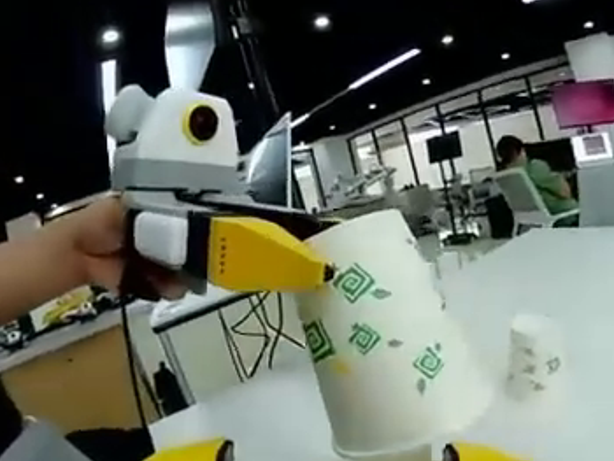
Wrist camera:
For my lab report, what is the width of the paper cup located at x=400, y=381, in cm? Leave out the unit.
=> 5.3
